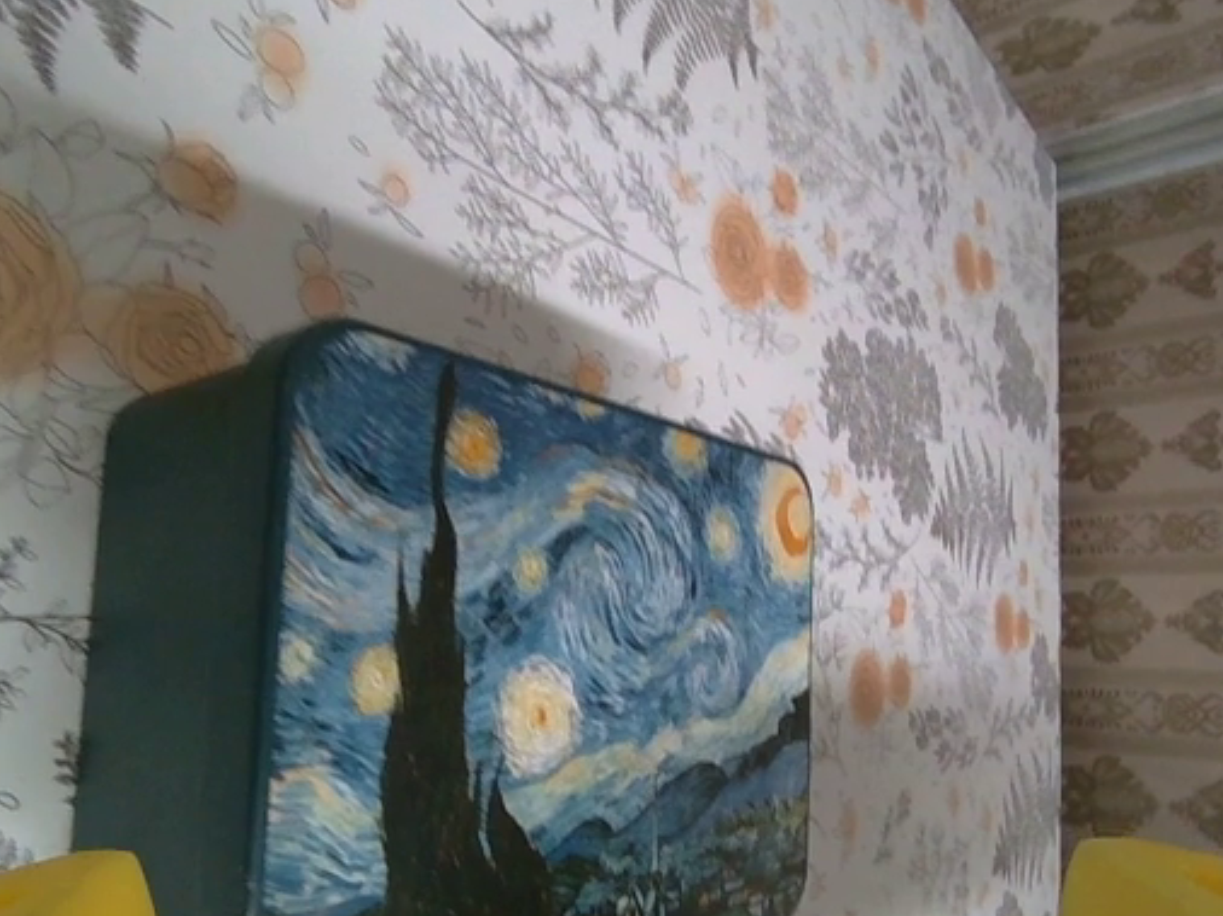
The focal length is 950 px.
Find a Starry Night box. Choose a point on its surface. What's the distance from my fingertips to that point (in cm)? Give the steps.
Where the fingertips would meet: at (606, 887), depth ≈ 9.4 cm
Starry Night box: at (448, 721), depth ≈ 16.9 cm
Ahead = object depth - fingertip depth = 16.9 - 9.4 = 7.5 cm
Right of the fingertips ≈ -2.7 cm
Down from the fingertips ≈ -0.2 cm
Straight-line distance = sqrt(ahead^2 + right^2 + down^2) = sqrt(7.5^2 + (-2.7)^2 + (-0.2)^2) = 8.0 cm
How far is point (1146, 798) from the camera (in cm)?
71.6
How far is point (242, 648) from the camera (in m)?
0.146
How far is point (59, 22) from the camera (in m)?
0.194
